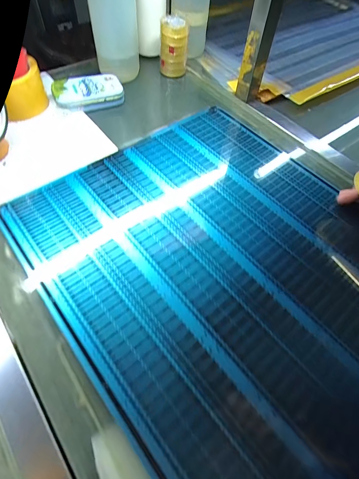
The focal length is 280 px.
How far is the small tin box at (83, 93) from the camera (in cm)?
46.6
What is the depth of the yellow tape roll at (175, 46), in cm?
50.3
